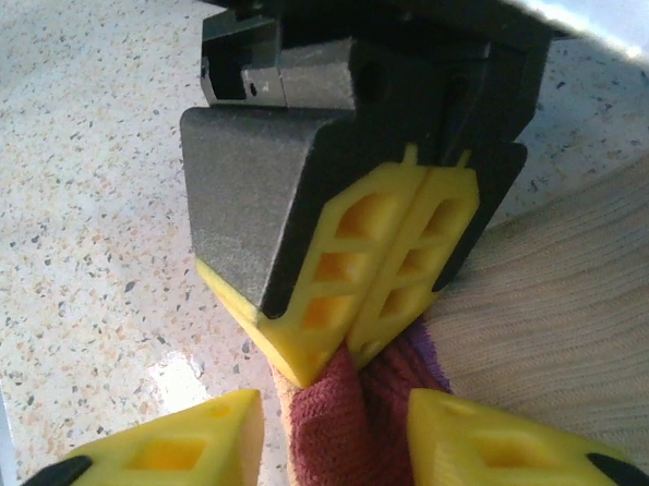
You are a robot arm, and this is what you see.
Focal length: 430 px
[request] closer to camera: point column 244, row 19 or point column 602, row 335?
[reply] point column 244, row 19
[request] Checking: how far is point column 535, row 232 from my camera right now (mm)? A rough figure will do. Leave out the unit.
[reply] 133
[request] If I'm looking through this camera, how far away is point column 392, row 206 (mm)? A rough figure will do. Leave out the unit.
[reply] 77
